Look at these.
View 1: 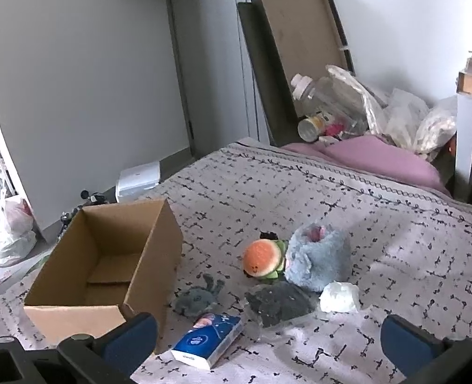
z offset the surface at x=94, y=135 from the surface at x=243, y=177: 82 centimetres
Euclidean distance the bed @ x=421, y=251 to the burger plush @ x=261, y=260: 23 centimetres
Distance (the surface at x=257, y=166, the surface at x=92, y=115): 107 centimetres
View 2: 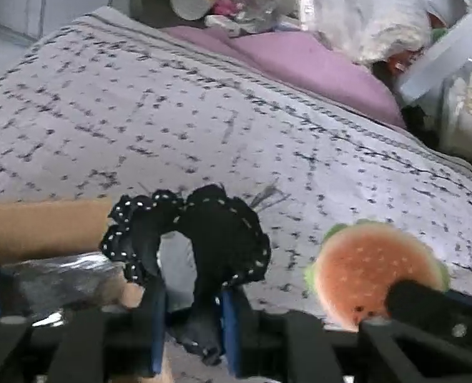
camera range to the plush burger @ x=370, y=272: 19 centimetres
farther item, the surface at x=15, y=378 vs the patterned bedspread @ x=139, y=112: The patterned bedspread @ x=139, y=112
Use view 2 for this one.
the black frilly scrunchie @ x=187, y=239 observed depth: 14 centimetres
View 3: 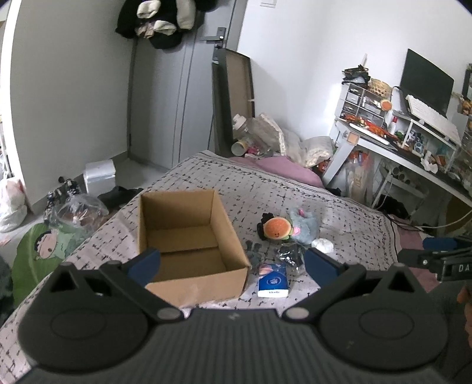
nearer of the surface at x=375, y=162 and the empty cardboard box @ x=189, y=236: The empty cardboard box @ x=189, y=236
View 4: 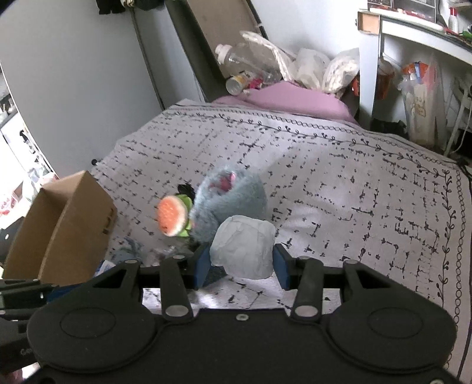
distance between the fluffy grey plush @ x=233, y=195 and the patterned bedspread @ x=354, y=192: 17 centimetres
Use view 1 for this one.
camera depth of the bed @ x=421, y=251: 44 centimetres
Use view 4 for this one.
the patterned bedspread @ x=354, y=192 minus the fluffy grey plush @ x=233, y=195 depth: 4 centimetres
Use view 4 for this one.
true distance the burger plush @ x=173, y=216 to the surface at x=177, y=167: 16 centimetres
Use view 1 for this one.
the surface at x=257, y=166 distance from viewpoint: 72 centimetres
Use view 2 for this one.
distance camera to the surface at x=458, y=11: 92 centimetres
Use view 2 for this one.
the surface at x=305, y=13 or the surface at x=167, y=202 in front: The surface at x=167, y=202
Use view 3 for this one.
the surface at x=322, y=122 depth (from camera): 106 centimetres
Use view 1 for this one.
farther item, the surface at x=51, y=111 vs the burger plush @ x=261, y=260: The surface at x=51, y=111
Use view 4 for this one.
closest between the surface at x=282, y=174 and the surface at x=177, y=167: The surface at x=282, y=174
